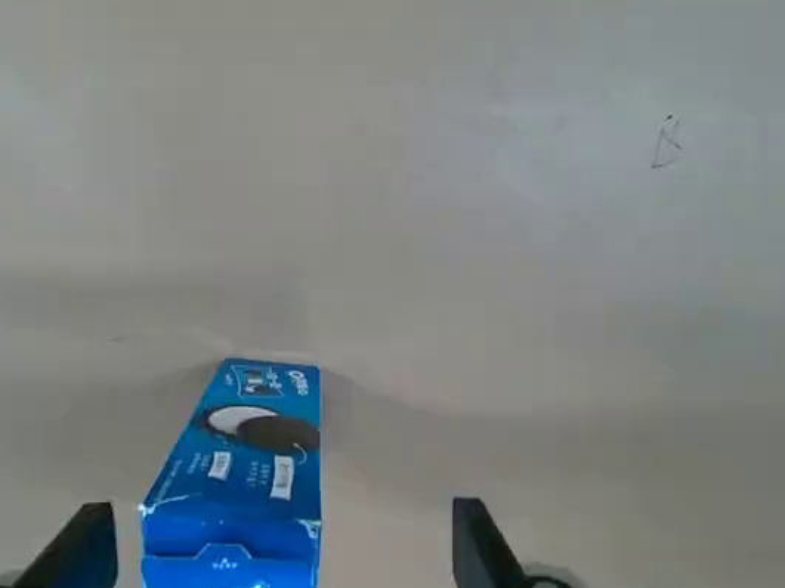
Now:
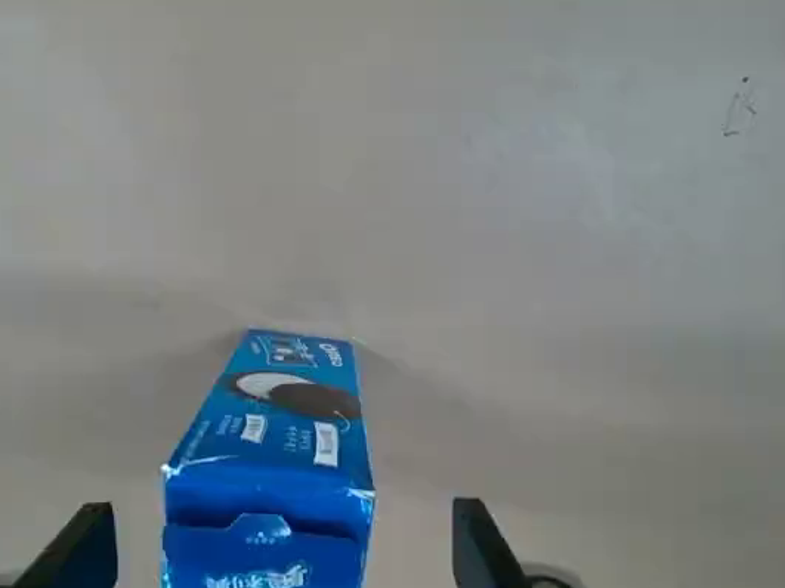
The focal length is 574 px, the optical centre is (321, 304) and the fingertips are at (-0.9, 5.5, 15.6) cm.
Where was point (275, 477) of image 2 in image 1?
[236, 512]
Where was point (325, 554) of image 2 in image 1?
[282, 575]
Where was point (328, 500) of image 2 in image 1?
[281, 529]
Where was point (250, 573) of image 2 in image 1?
out of view
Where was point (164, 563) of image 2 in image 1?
out of view
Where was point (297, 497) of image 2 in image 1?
[255, 528]
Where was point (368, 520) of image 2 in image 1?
[316, 545]
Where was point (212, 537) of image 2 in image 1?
[183, 564]
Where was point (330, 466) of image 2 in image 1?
[283, 499]
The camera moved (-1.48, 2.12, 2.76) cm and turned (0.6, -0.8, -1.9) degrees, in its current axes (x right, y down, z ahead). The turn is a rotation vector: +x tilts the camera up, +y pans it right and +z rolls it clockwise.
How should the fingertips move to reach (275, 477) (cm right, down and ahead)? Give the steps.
Match in image 1: (236, 512)
Lens distortion: small
Without the rotation = (236, 512) rotated by (-0.6, 0.8, 1.9) degrees = (237, 516)
Parallax in y = 516 - 477 = 39 px
Pixels from centre = 516 - 304 = 212 px
Depth = (focal length · move down - pixels from centre · move ahead) / parallax = (574 · 2.12 - 212 · 2.76) / 39 = (1216.88 - 585.12) / 39 = 631.76 / 39 = 16.2 cm
Right of the camera = (x - centre x) · depth / focal length = (275 - 321) · 16.2 / 574 = -1.3 cm
Down from the camera = (y - centre y) · depth / focal length = (477 - 304) · 16.2 / 574 = 4.9 cm
Offset = (right, down, depth) - fingertips = (-1.3, 4.9, 16.2) - (-0.9, 5.5, 15.6) = (-0.4, -0.6, 0.6) cm
Between the fingers? maybe
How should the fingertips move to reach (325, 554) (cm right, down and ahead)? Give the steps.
Match in image 1: (282, 575)
Lens distortion: small
Without the rotation = (282, 575) rotated by (-0.6, 0.8, 1.9) degrees = (281, 581)
Parallax in x = 281 - 325 = -44 px
Pixels from centre = 281 - 321 = -40 px
Depth = (focal length · move right - pixels from centre · move ahead) / parallax = (574 · (-1.48) - (-40) · 2.76) / (-44) = (-849.52 - (-110.4)) / (-44) = -739.12 / (-44) = 16.8 cm
Right of the camera = (x - centre x) · depth / focal length = (325 - 321) · 16.8 / 574 = 0.1 cm
Down from the camera = (y - centre y) · depth / focal length = (554 - 304) · 16.8 / 574 = 7.3 cm
Offset = (right, down, depth) - fingertips = (0.1, 7.3, 16.8) - (-0.9, 5.5, 15.6) = (1.0, 1.8, 1.2) cm
Between the fingers? no
